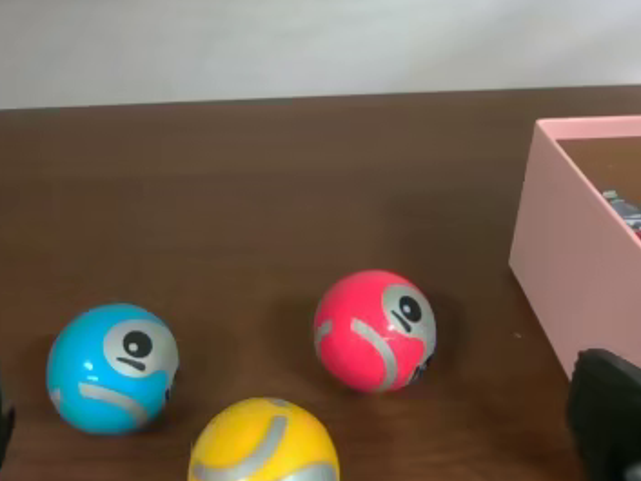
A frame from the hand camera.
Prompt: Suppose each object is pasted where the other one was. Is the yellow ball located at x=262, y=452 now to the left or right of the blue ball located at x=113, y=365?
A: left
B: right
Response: A

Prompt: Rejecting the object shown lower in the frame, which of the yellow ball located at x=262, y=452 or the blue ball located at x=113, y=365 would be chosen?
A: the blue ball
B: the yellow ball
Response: A

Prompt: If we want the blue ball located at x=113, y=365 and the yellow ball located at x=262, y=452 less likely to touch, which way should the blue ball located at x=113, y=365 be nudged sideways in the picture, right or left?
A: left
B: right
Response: A

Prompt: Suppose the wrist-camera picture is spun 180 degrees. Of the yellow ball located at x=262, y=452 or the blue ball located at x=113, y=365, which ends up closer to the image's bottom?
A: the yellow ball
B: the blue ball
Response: B

